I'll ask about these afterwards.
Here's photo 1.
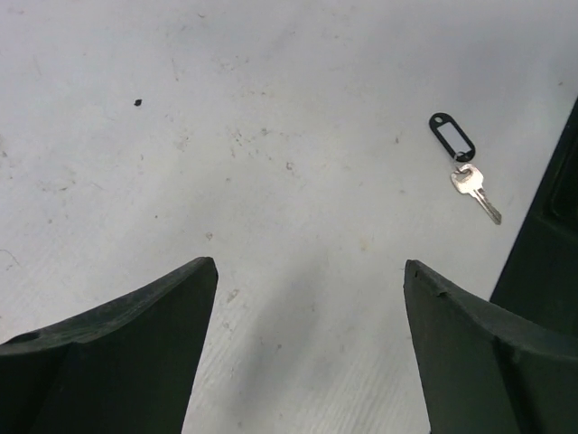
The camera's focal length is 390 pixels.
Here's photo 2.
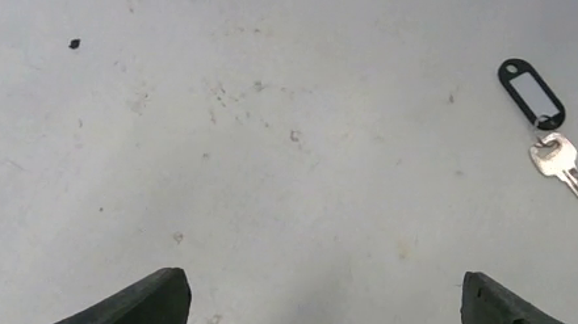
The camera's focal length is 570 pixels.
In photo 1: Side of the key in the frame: right.
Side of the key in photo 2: right.
